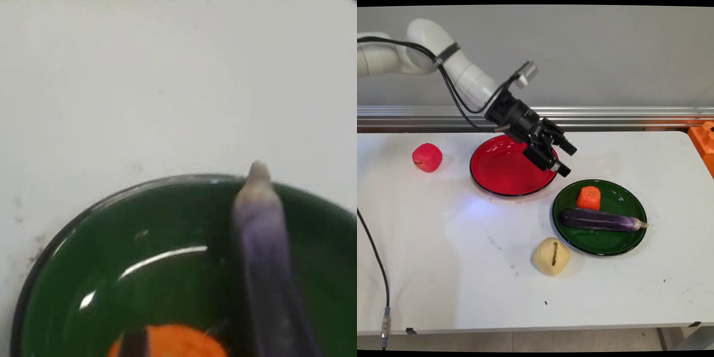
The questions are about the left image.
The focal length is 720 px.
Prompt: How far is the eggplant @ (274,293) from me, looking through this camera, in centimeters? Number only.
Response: 35.6

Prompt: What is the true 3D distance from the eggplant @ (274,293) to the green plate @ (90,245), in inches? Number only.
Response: 3.9

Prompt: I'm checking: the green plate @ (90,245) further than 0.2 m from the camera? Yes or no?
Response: Yes.

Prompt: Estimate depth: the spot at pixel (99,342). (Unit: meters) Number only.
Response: 0.356

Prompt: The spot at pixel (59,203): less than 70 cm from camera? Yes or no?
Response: Yes.

